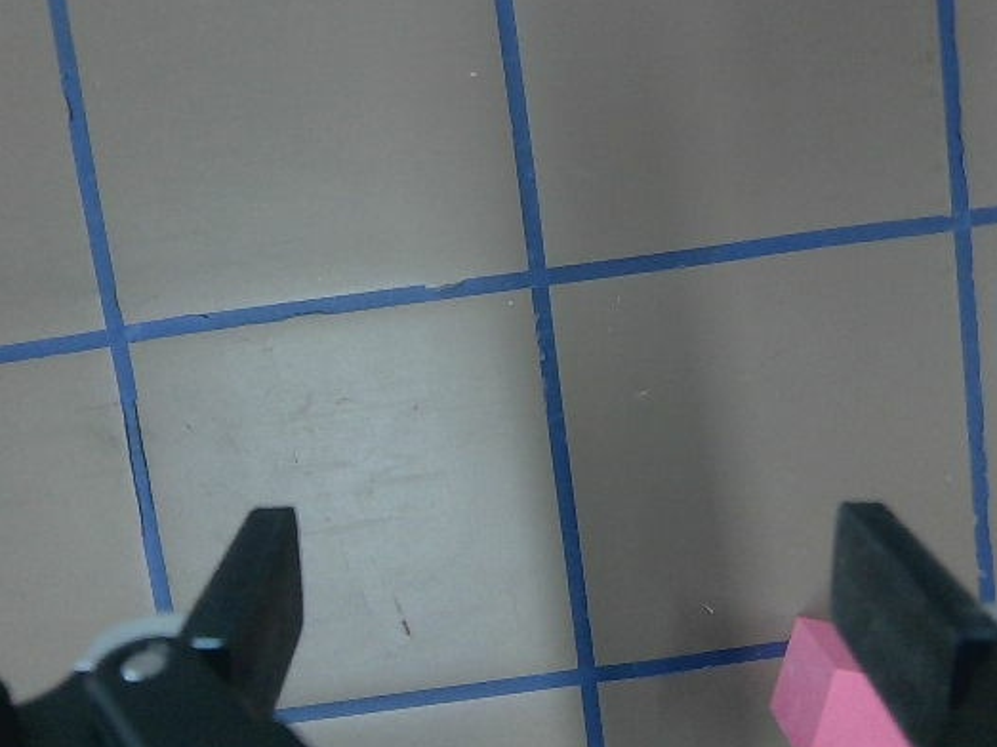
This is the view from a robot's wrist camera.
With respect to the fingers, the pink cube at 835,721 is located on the right.
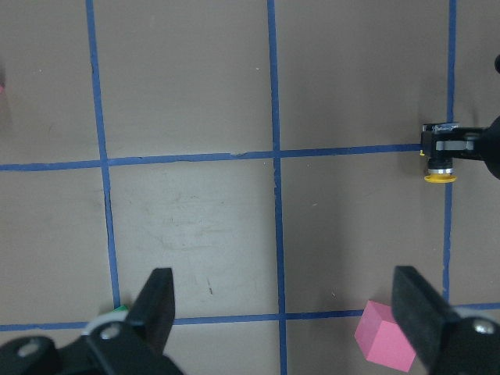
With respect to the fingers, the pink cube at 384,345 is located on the right.
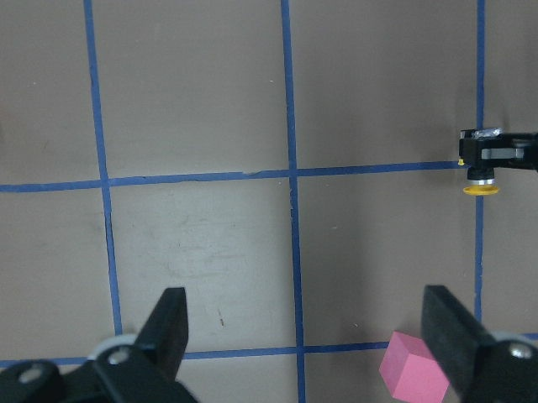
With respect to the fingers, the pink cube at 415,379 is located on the right.
